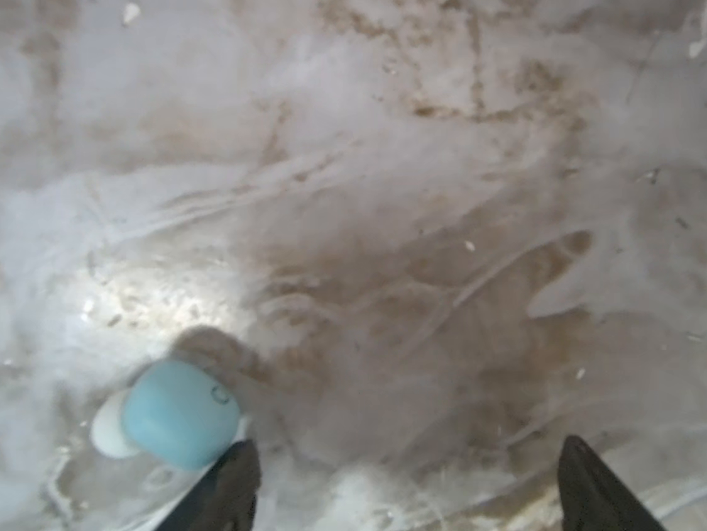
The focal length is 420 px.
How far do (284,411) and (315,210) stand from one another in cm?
4.4

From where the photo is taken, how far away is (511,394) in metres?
0.098

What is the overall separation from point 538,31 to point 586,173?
2.9 centimetres

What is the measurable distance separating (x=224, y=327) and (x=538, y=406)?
0.241 ft

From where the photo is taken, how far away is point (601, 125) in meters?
0.079

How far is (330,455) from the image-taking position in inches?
4.11

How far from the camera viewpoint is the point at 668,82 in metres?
0.075

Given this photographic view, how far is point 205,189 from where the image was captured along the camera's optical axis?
87 mm

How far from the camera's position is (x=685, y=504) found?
0.105 metres

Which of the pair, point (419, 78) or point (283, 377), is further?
point (283, 377)

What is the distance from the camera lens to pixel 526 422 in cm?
10.0

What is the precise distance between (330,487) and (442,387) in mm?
35

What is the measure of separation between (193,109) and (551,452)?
4.22 inches

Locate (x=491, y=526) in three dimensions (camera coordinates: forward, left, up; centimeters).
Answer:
(10.9, -3.5, -6.1)

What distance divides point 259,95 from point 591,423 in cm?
10.2

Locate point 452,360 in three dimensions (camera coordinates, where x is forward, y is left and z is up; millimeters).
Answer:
(96, -23, -20)

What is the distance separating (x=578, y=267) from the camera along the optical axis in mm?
88

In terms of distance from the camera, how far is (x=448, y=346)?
9.5cm

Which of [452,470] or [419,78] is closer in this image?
[419,78]

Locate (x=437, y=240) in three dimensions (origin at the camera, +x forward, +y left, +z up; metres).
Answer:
(0.088, -0.018, 0.005)

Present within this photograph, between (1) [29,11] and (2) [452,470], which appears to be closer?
(1) [29,11]
